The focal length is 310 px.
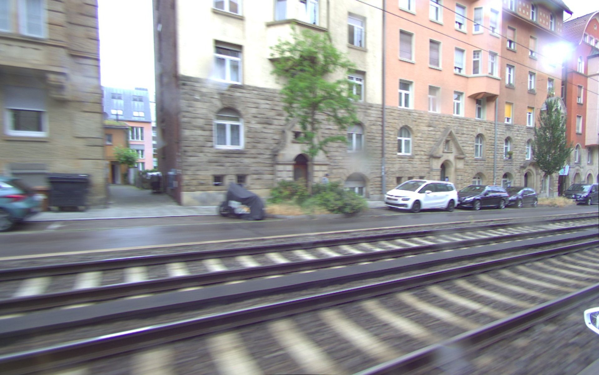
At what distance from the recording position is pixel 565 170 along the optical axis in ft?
119

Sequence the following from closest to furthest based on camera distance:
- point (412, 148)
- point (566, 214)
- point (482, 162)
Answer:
point (566, 214)
point (412, 148)
point (482, 162)

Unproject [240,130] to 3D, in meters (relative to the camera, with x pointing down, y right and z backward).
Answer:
(-3.01, -3.25, -16.27)

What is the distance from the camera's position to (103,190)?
13.7m

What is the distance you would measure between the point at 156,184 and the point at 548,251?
2072 centimetres

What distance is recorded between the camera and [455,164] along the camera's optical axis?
2492cm

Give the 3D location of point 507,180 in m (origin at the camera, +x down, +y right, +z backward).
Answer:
(-0.90, 20.08, -29.95)

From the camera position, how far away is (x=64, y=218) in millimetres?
10857

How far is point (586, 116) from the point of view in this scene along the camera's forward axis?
37.6m

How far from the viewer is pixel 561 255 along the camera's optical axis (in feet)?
23.5

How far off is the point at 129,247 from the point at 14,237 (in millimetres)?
3706

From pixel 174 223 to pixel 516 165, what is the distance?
32.4m

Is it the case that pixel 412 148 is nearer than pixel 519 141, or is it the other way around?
pixel 412 148

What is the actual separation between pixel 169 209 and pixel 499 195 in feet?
66.0

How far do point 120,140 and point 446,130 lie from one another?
32.1 metres

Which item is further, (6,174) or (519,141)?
(519,141)

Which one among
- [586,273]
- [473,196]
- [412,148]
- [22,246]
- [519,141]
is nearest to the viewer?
[586,273]

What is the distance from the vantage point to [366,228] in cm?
924

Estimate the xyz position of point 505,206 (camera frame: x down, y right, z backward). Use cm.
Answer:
(104, 1313, -1983)

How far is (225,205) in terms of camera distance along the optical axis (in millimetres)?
12066

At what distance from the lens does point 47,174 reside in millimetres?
12041

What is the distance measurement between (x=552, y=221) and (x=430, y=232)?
25.3 ft

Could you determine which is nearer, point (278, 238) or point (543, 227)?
point (278, 238)
